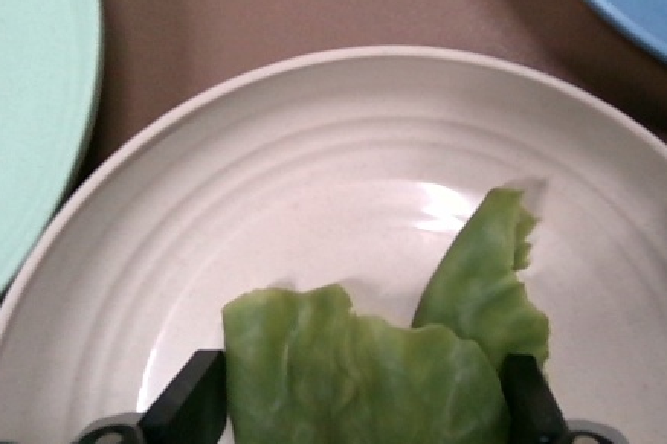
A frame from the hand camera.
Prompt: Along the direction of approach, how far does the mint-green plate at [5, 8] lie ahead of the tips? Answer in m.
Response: 0.019 m

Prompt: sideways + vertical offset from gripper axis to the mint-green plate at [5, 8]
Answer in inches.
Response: left 4.2 in / up 4.3 in

